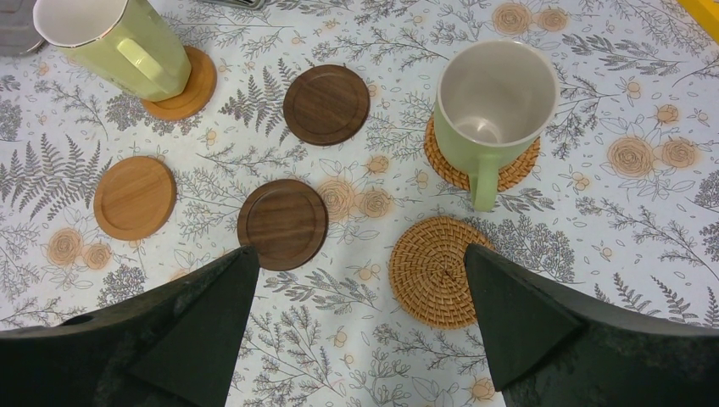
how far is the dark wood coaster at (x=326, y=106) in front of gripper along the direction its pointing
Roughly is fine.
About 24 cm.

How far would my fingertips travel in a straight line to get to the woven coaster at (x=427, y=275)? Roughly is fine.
About 19 cm.

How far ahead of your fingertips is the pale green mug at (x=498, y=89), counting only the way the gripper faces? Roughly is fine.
About 18 cm.

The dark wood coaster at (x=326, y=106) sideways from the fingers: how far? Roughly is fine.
Left 4 cm.

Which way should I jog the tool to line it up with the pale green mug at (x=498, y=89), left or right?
Right.

